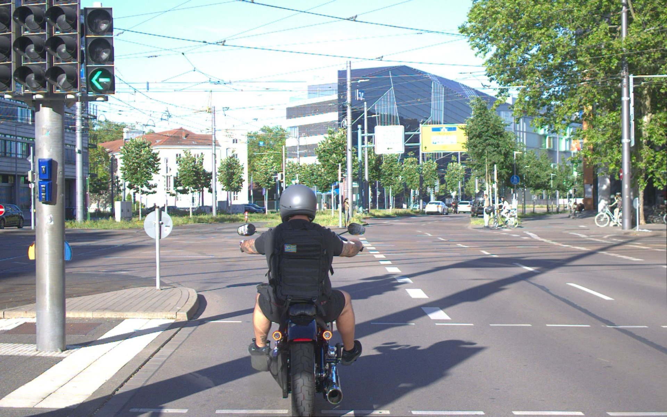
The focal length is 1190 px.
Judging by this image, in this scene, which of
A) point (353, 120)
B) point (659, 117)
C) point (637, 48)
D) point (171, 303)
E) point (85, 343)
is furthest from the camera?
point (353, 120)

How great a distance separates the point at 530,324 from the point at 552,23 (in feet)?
156

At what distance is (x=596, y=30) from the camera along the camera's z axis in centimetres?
6486

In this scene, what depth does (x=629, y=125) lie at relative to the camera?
61112mm

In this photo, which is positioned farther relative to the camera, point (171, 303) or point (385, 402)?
point (171, 303)

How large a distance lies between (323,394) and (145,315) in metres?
7.01

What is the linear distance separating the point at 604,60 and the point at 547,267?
39.2 m

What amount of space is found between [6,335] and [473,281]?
34.0ft

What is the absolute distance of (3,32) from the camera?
11.0m

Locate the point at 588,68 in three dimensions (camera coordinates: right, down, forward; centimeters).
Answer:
(1341, -702, 6204)

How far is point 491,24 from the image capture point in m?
62.4

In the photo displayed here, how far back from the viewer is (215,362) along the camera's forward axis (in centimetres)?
1087

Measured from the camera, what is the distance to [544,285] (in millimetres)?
20139

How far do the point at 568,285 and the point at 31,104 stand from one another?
11.6 meters

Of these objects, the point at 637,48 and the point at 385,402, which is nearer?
the point at 385,402

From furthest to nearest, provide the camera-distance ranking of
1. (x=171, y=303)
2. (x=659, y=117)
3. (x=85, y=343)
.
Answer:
(x=659, y=117), (x=171, y=303), (x=85, y=343)

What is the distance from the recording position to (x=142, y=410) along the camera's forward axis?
841 cm

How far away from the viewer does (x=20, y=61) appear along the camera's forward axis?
10.7 m

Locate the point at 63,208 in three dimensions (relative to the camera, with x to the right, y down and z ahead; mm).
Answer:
(-2525, 36, 11221)

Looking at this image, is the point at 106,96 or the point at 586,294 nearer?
the point at 106,96

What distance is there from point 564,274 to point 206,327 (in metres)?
11.0

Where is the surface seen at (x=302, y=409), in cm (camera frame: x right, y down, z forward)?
(-19, 136, 791)

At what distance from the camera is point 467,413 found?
8443 millimetres
